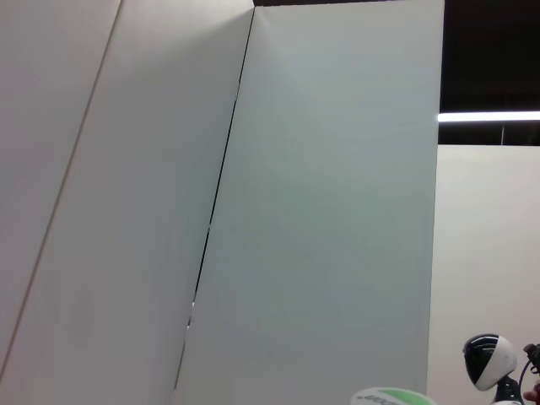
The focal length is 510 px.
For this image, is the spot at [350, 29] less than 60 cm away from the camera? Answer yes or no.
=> no
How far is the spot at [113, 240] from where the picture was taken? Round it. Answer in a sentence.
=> Its depth is about 66 cm.
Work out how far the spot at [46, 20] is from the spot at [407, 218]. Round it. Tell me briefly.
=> 61 cm
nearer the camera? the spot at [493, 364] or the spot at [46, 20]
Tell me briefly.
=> Going with the spot at [46, 20].
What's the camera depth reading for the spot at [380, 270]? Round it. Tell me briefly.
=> Roughly 85 cm from the viewpoint.
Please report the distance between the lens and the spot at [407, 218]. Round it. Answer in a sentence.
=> The camera is 87 cm from the spot at [407, 218].
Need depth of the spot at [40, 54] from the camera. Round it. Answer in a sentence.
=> Its depth is about 52 cm.
